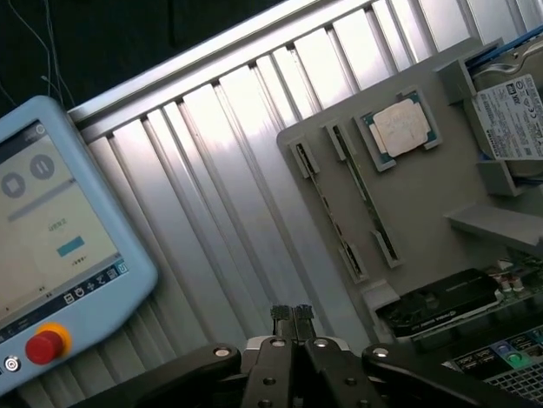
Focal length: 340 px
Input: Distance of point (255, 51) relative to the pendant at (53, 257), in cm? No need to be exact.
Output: about 28 cm
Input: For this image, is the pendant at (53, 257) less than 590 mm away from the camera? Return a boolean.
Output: true
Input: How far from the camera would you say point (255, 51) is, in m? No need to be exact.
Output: about 0.33 m
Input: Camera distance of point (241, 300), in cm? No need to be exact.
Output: about 36 cm
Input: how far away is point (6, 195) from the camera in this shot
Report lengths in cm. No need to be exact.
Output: about 32 cm
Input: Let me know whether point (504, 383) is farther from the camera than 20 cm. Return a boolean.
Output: true
